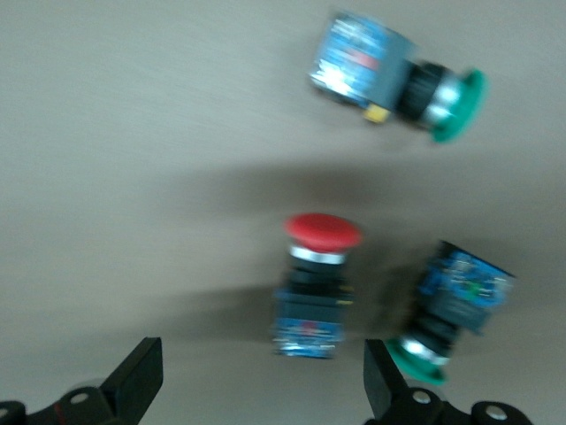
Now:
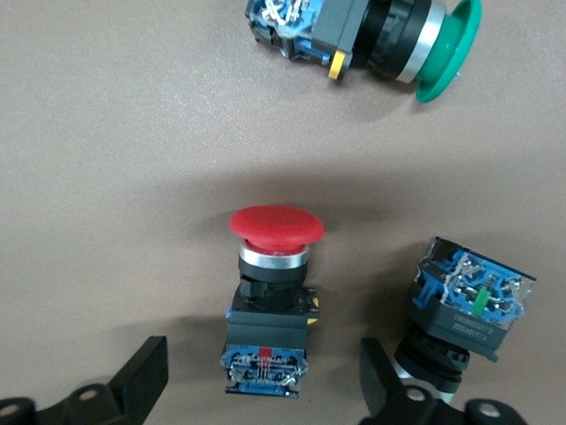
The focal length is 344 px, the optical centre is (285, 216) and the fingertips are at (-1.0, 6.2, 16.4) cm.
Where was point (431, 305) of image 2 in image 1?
[433, 291]
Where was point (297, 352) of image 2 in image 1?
[335, 325]
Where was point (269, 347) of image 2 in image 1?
[312, 321]
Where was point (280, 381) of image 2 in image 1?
[320, 346]
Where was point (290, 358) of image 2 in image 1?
[329, 329]
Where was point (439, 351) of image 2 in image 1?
[438, 326]
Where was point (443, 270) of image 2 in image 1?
[445, 265]
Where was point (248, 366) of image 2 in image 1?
[294, 334]
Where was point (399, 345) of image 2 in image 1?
[407, 320]
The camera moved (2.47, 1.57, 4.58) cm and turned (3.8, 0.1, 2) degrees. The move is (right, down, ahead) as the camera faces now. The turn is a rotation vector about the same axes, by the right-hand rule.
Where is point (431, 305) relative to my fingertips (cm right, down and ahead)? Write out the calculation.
Same point in image 1: (433, 291)
Lens distortion: small
Corrected for the turn = (433, 291) rotated by (-3.8, -0.1, -2) degrees = (438, 310)
Disparity in x = 438 - 431 = 7 px, too small to triangulate
Estimated depth ≈ 14.6 cm
Right of the camera = (x - centre x) × depth / focal length = (431 - 285) × 14.6 / 344 = 6.2 cm
Down from the camera = (y - centre y) × depth / focal length = (305 - 216) × 14.6 / 344 = 3.8 cm
From the fingertips = (right, down, depth) - fingertips = (6.2, 3.8, 14.6) - (-1.0, 6.2, 16.4) = (7.2, -2.4, -1.8) cm
If I closed now, would that point be between the fingertips? no
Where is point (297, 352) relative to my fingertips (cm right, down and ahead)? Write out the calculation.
Same point in image 1: (335, 325)
Lens distortion: small
Corrected for the turn = (335, 325) rotated by (-3.8, -0.1, -2) degrees = (340, 349)
Disparity in x = 340 - 297 = 43 px
Pixels from centre = 340 - 285 = 55 px
Depth = (focal length × move right - pixels from centre × move ahead) / disparity = (344 × 2.47 - 55 × 4.58) / 43 = (849.68 - 251.9) / 43 = 597.78 / 43 = 13.9 cm
Right of the camera = (x - centre x) × depth / focal length = (297 - 285) × 13.9 / 344 = 0.5 cm
Down from the camera = (y - centre y) × depth / focal length = (352 - 216) × 13.9 / 344 = 5.5 cm
From the fingertips = (right, down, depth) - fingertips = (0.5, 5.5, 13.9) - (-1.0, 6.2, 16.4) = (1.5, -0.7, -2.5) cm
If I closed now, would that point be between the fingertips? yes
